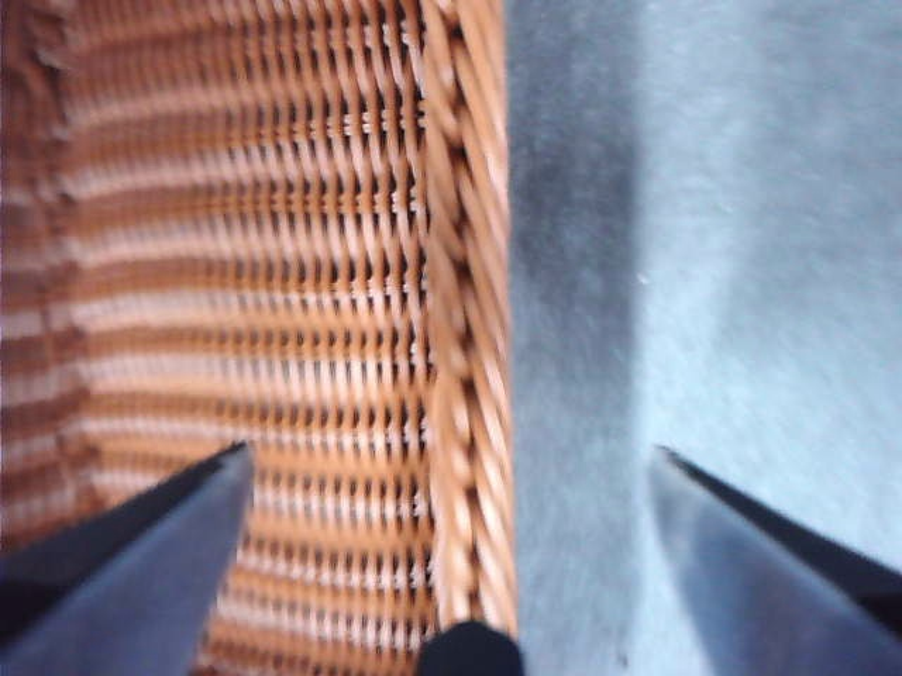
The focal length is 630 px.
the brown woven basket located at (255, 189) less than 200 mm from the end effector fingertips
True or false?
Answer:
true
